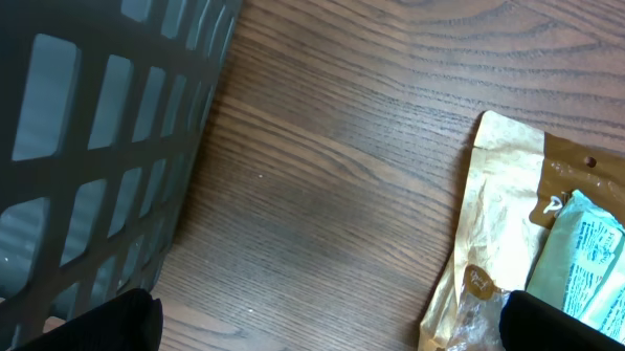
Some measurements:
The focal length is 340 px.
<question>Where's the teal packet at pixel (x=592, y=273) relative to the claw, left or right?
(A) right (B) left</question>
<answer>A</answer>
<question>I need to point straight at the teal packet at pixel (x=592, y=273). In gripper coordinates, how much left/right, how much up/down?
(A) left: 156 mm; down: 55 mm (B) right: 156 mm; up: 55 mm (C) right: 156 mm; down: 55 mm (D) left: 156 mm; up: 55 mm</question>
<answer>C</answer>
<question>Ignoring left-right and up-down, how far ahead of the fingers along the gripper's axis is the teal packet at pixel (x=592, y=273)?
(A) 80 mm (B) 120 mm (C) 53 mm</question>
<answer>A</answer>
